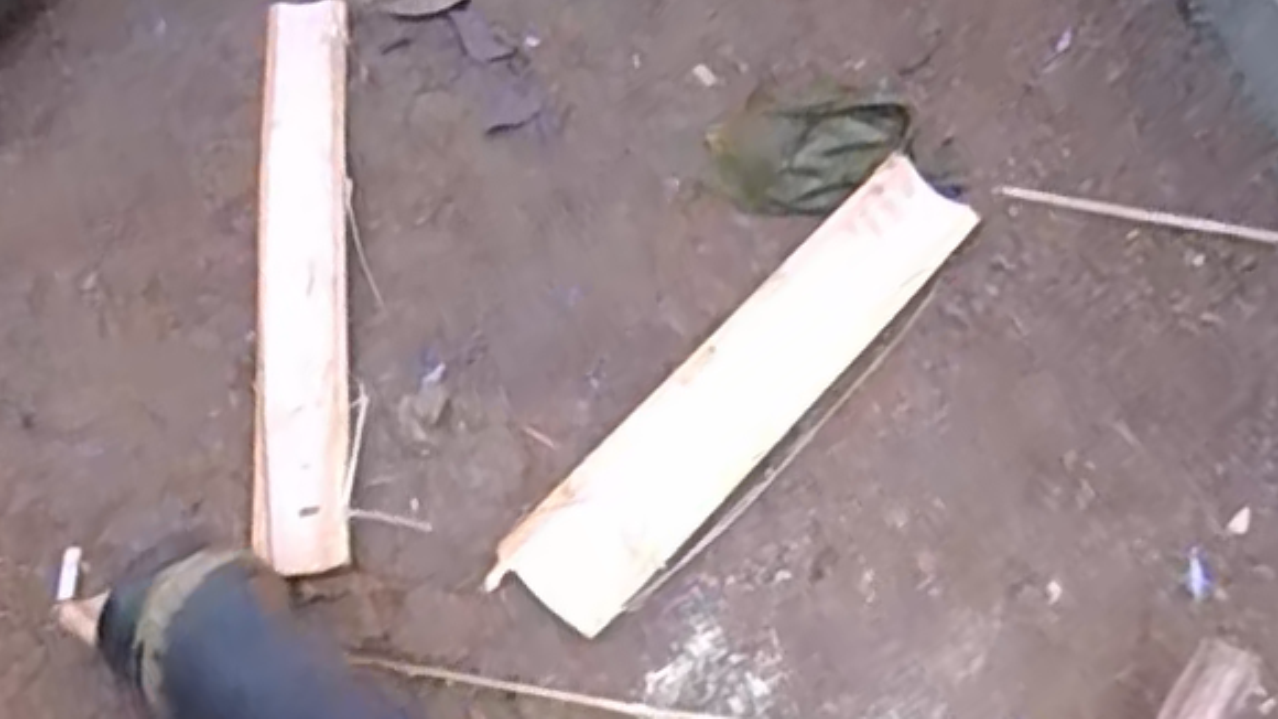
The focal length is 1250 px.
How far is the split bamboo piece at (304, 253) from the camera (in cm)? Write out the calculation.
Edges: (301, 2), (297, 577)
Actual size ≈ 34.2 cm
Size in pixels = √((301 − 297)² + (577 − 2)²) = 575 px
Distance = focal length × actual size / size in pixels = 1250 × 34.2 / 575 = 74.3 cm
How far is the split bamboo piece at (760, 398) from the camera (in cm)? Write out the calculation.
Edges: (945, 196), (539, 602)
Actual size ≈ 31.4 cm
Size in pixels = √((945 − 539)² + (602 − 196)²) = 574 px
Distance = focal length × actual size / size in pixels = 1250 × 31.4 / 574 = 68.4 cm
